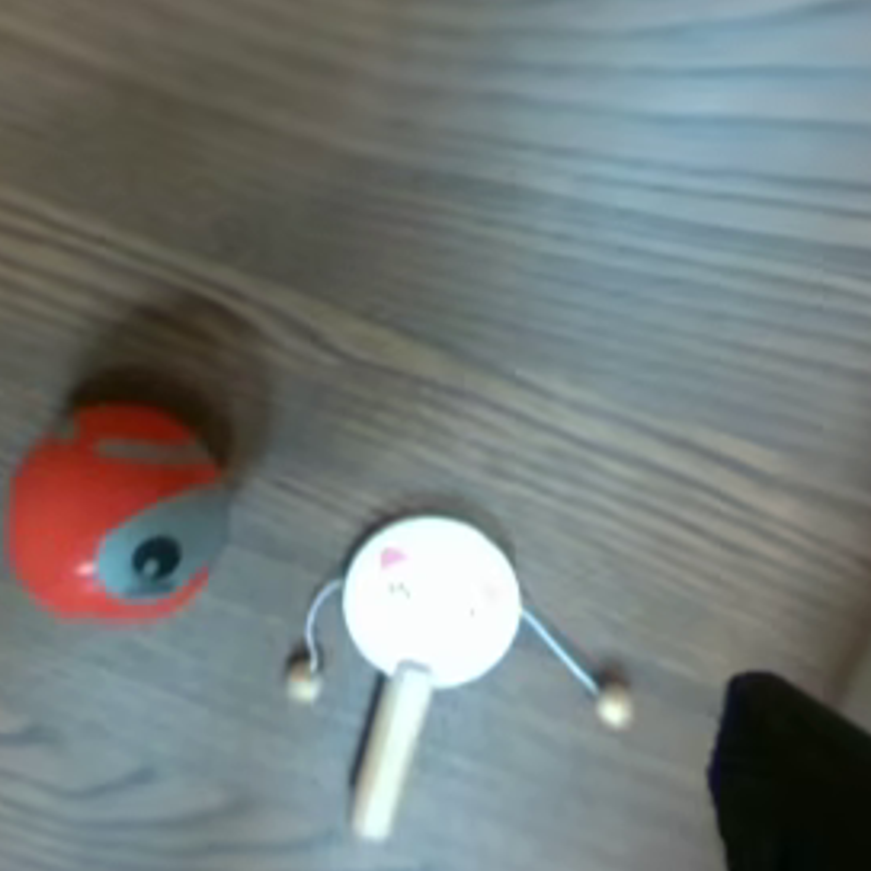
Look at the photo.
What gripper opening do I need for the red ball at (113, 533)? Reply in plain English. The real width of the red ball at (113, 533) is roughly 2.1 in.
